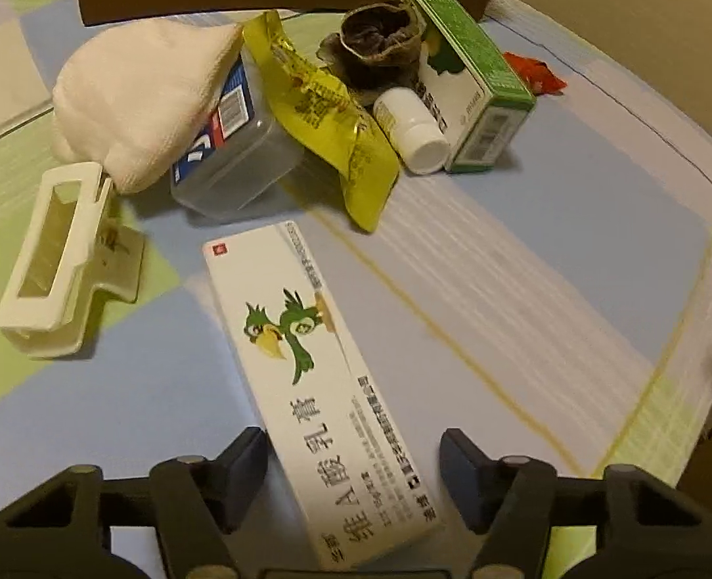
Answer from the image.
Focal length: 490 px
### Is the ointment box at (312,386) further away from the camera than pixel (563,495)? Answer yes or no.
yes

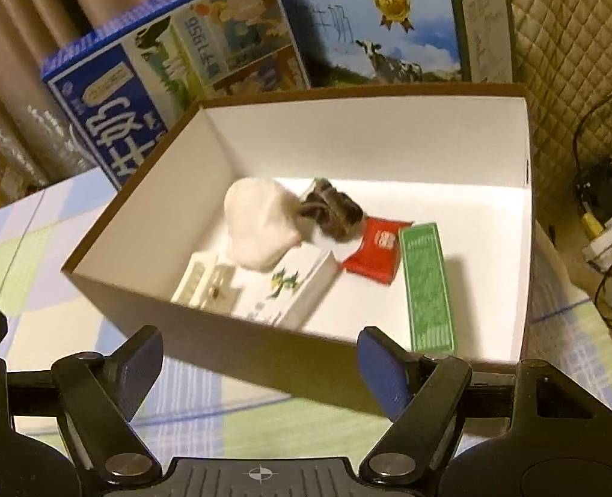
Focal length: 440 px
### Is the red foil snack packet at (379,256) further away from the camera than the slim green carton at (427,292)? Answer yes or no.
yes

